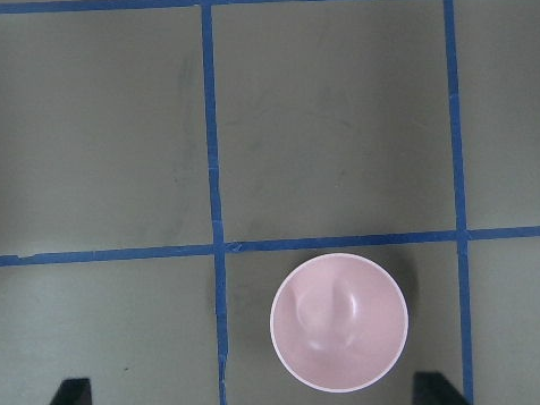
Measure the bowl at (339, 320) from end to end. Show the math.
Actual size: about 12.5 cm
Endpoints: (339, 253), (339, 391)
Apparent size = 391 - 253 = 138 px
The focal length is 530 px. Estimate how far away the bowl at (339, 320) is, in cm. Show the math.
Depth = focal length * actual size / apparent size = 530 * 12.5 / 138 = 48.0 cm
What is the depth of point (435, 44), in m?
0.51
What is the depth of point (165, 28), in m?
0.50
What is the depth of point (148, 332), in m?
0.50
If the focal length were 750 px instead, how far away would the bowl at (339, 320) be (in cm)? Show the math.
Depth = focal length * actual size / apparent size = 750 * 12.5 / 138 = 67.9 cm
